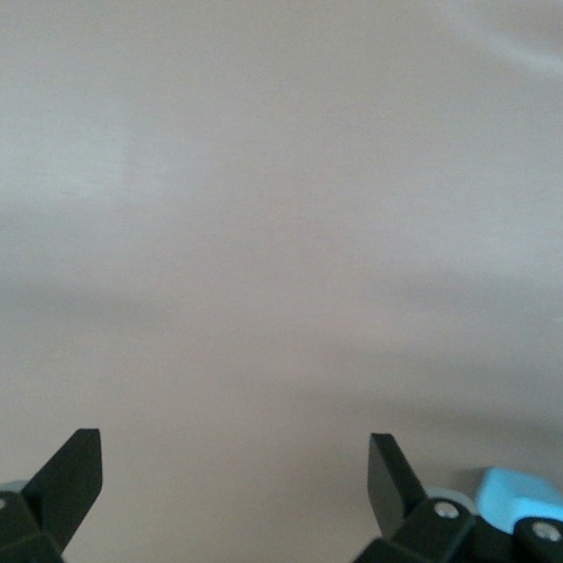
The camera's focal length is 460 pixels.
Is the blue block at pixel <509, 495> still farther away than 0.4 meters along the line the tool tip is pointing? no
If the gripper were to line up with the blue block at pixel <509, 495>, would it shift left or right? right
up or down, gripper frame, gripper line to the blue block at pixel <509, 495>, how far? 0.169 meters down
